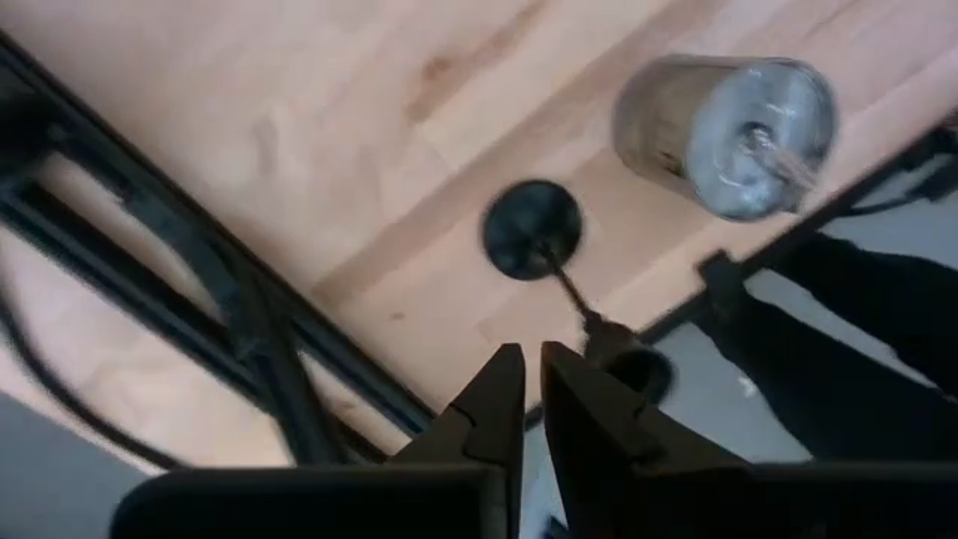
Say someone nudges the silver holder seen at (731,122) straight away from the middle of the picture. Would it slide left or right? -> right
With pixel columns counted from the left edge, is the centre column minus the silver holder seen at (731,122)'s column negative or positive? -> negative
